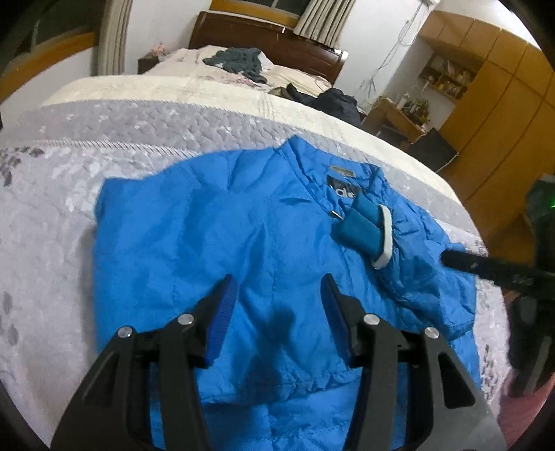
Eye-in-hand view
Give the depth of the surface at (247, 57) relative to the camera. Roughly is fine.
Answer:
1.5 m.
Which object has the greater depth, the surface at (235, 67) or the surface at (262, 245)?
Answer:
The surface at (235, 67).
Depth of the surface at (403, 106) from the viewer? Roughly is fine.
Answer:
2.1 m.
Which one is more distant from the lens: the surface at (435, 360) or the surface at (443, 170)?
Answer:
The surface at (443, 170).
